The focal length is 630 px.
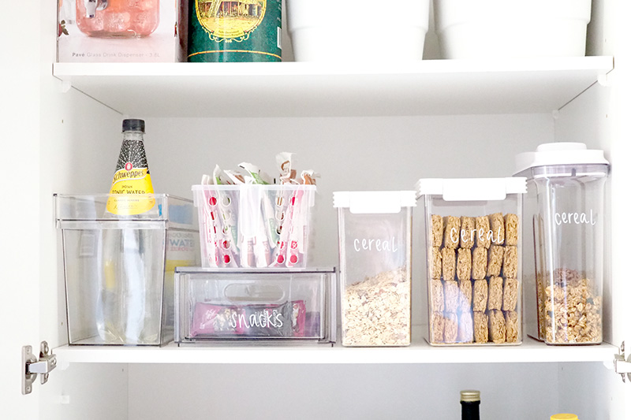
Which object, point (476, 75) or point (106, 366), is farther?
point (106, 366)

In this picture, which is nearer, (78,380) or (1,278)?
(1,278)

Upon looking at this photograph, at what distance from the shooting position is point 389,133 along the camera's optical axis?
4.44 feet

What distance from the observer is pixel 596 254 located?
1014 millimetres

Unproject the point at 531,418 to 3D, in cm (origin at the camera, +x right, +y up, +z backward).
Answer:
(45, -44, -131)

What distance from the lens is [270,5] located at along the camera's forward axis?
1.06m

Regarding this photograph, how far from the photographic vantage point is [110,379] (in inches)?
49.2

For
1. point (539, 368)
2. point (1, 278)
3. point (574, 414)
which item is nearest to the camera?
point (1, 278)

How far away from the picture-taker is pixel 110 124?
128 cm

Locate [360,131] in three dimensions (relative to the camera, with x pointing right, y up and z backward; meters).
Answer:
(0.10, 0.17, -1.36)

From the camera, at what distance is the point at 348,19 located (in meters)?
1.01

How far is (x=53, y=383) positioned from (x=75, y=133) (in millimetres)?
425

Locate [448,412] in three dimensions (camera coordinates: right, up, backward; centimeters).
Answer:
(28, -43, -132)

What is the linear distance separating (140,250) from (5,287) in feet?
0.67

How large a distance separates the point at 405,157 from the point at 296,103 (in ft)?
0.92

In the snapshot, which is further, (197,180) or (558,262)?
(197,180)

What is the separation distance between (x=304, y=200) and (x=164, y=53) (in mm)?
337

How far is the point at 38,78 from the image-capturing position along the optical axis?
959mm

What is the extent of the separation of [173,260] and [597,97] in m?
0.78

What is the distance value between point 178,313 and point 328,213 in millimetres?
427

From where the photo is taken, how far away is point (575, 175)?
1.00m

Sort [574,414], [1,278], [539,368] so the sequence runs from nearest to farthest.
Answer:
1. [1,278]
2. [574,414]
3. [539,368]

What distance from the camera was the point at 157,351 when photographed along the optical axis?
99 centimetres
